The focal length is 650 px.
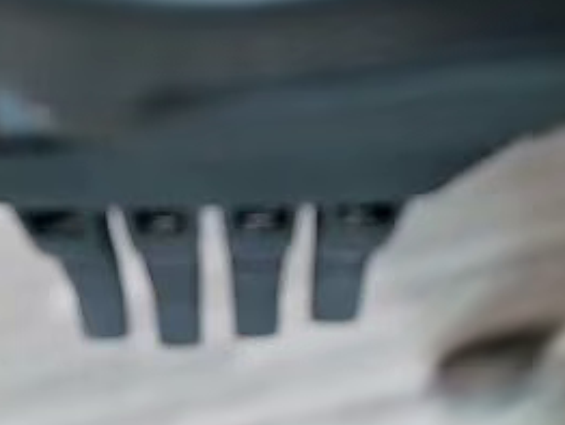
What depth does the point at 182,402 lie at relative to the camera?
2.134 ft

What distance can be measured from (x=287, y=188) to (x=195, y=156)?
0.063ft

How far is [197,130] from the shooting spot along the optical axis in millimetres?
73

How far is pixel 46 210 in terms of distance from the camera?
111 millimetres

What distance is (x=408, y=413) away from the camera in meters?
0.605

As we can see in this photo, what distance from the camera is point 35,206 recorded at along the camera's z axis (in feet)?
0.342

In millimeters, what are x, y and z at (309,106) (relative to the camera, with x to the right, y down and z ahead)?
(3, -10, 69)

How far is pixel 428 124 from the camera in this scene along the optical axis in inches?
2.91

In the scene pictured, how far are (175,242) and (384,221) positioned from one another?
4.4 centimetres

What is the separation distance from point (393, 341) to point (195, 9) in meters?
0.583

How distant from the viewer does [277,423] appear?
63.1 centimetres

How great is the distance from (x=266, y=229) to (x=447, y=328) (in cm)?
49.4

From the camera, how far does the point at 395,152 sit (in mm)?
83

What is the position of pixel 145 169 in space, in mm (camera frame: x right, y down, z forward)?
(-19, -6, 93)

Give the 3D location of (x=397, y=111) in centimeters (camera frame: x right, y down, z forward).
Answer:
(1.2, -1.0, 7.1)

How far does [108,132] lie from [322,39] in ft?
0.083

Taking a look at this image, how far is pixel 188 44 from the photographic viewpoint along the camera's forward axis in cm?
6.1

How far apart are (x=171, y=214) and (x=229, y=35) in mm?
75
